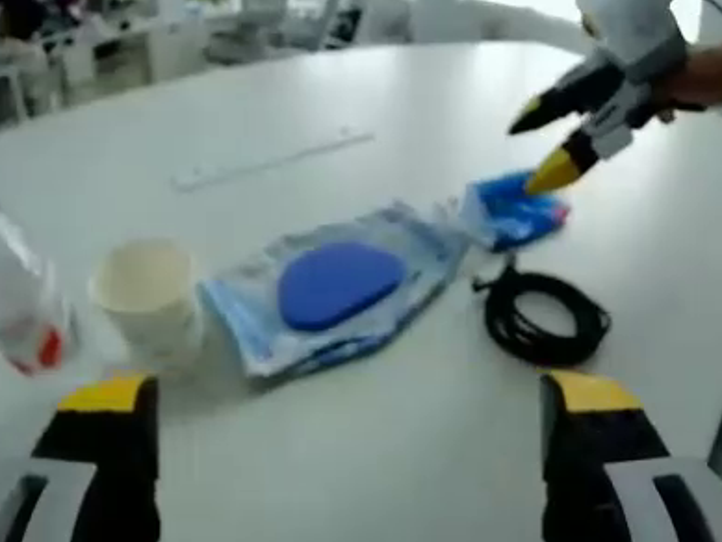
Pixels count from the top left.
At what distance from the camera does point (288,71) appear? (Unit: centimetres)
85.2
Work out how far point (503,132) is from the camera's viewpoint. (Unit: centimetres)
60.1
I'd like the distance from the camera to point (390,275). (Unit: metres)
0.319
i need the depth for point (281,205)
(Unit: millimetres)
413
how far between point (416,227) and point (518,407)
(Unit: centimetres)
19.0
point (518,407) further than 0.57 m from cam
No.
